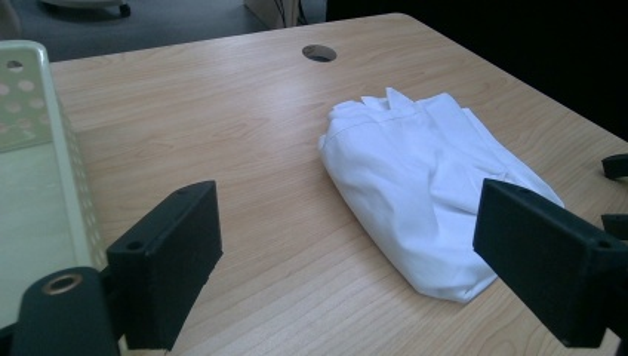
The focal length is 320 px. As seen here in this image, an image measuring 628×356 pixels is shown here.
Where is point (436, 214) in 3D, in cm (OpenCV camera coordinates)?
(9.5, 2.8, 25.1)

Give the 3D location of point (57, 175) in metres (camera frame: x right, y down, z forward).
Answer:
(-0.206, -0.002, 0.255)

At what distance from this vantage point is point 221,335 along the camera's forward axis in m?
0.195

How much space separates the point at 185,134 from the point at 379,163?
189 millimetres

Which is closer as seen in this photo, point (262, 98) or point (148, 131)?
point (148, 131)

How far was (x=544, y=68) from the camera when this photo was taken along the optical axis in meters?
0.820

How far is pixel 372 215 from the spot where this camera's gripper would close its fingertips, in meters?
0.126

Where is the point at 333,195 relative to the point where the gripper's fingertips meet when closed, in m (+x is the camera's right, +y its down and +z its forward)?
(0.008, 0.007, 0.169)

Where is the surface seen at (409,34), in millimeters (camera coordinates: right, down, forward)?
(160, -241, 540)

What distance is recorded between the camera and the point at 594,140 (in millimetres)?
398

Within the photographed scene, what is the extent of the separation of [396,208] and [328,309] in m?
0.083

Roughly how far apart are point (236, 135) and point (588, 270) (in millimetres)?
292

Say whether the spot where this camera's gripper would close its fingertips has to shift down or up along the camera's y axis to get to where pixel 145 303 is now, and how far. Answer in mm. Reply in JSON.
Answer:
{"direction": "down", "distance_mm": 17}

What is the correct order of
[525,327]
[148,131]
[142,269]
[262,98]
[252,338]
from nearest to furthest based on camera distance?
[142,269] → [252,338] → [525,327] → [148,131] → [262,98]

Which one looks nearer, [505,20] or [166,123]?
[166,123]

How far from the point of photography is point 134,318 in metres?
0.064

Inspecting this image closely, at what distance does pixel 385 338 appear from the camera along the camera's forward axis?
207 mm

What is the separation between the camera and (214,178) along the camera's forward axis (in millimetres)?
277

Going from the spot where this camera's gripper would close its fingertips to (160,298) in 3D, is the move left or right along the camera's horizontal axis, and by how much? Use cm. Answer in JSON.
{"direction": "left", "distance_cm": 4.1}

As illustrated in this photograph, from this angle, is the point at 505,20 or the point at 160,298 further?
the point at 505,20

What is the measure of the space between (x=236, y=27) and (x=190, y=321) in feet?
6.114

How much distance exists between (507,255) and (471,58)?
51.6 cm

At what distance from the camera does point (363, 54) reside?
0.471m

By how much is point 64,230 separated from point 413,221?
0.811 feet

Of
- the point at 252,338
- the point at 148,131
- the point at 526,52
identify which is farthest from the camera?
the point at 526,52

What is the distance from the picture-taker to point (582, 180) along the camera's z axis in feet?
1.122

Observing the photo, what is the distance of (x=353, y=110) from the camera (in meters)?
0.291
